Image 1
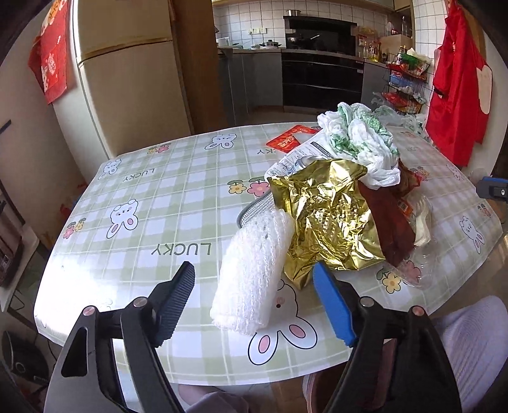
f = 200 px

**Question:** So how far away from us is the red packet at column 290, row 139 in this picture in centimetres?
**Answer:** 37.2 cm

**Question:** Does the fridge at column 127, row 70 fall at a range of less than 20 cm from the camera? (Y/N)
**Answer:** N

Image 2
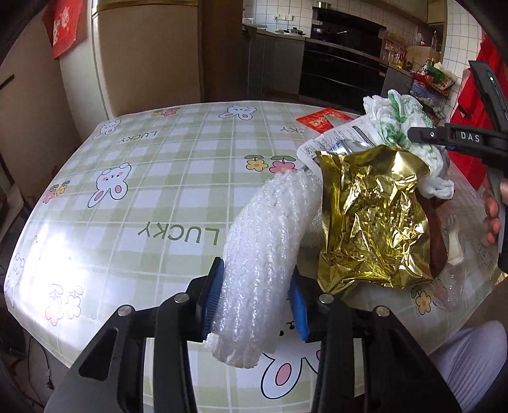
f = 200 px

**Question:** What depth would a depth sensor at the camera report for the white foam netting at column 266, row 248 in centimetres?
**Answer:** 10.5 cm

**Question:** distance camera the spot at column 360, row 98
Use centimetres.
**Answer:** 163.0 cm

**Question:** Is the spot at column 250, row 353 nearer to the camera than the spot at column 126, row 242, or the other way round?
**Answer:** The spot at column 250, row 353

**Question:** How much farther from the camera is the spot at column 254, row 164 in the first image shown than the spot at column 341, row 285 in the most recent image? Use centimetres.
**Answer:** 25.1 cm

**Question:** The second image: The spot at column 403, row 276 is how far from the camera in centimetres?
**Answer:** 12.8 cm

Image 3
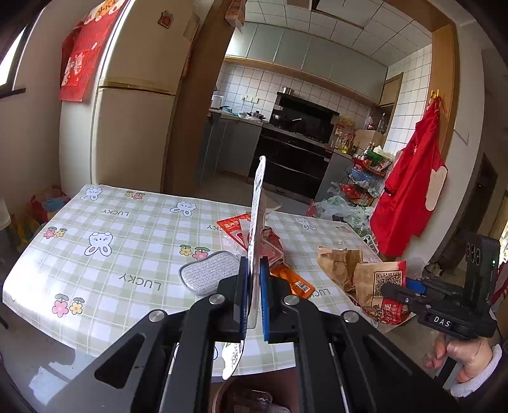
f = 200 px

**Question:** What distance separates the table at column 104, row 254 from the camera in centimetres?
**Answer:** 35.0 cm

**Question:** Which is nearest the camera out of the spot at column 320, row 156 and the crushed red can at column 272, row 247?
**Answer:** The crushed red can at column 272, row 247

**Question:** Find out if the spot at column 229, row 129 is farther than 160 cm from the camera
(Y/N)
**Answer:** Y

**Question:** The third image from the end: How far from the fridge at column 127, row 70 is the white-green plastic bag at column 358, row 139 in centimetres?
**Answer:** 73.6 cm

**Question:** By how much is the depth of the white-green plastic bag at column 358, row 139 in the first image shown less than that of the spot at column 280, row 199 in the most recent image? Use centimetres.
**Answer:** 211.5 cm

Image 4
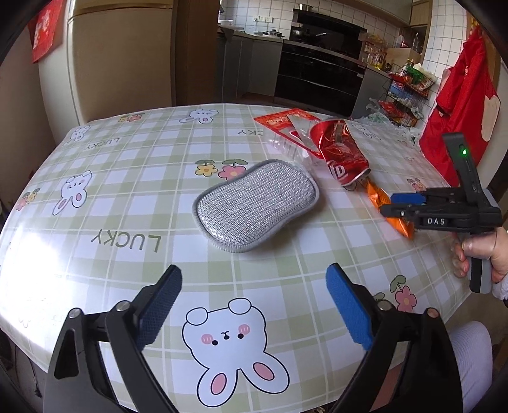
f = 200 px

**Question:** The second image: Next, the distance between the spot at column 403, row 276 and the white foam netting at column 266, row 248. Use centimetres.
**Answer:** 13.4 cm

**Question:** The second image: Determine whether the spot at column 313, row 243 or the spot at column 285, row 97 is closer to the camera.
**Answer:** The spot at column 313, row 243

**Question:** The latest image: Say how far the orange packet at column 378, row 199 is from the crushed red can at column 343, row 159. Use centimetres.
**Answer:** 8.2 cm

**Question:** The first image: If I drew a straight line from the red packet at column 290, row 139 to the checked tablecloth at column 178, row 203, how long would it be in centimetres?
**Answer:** 25.0 cm

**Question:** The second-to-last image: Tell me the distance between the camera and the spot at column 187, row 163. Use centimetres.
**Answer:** 120.2 cm

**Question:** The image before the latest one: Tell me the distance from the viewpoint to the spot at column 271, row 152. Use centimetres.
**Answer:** 231.0 cm

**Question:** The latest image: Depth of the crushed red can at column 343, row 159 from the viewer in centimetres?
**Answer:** 25.5 cm

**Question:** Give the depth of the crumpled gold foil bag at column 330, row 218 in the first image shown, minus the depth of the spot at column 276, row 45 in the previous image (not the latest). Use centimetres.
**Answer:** -166.6 cm

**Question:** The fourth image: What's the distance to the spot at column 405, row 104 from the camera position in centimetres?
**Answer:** 104.7 cm

